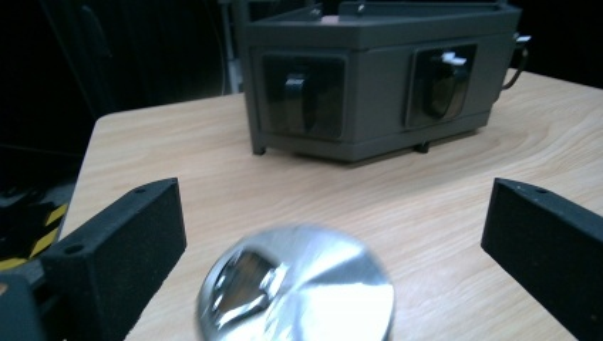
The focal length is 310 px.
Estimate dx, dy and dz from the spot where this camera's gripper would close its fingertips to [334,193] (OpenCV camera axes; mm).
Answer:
(19, 12, 151)

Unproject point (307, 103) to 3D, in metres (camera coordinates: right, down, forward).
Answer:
(0.006, -0.058, 0.263)

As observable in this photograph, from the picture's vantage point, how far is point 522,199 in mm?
78

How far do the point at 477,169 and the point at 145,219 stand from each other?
294 mm

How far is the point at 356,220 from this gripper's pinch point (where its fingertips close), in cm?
13.1

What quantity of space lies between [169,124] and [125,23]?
189.3cm

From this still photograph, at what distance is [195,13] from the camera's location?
1.972 metres

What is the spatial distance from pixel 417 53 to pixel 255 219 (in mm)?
192

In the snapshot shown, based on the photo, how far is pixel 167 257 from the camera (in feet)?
0.274

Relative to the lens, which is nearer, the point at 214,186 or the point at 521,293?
the point at 521,293

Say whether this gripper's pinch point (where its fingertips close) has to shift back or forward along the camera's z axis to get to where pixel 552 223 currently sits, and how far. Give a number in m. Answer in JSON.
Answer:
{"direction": "back", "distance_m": 0.043}

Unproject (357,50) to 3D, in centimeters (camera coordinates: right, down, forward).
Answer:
(4.3, -9.3, 23.7)

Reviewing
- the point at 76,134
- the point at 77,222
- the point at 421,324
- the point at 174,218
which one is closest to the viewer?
the point at 174,218

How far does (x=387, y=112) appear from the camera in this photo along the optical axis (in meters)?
0.279

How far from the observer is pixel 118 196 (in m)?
0.277

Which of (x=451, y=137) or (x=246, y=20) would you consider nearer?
(x=246, y=20)

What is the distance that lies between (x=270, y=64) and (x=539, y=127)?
0.325m

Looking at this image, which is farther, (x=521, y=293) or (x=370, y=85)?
(x=370, y=85)

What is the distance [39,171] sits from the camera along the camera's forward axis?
1.171 m

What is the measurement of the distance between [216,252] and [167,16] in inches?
83.85

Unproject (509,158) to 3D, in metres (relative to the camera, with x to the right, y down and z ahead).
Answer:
(0.205, -0.013, 0.302)

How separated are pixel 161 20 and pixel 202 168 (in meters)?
2.016

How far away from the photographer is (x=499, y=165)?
0.959 ft

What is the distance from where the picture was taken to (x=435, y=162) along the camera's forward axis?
0.299 m

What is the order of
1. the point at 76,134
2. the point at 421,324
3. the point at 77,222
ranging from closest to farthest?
the point at 421,324 < the point at 77,222 < the point at 76,134

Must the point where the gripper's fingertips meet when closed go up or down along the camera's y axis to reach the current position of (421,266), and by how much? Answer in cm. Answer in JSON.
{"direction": "down", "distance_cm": 5.4}

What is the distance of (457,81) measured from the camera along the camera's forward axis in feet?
0.881
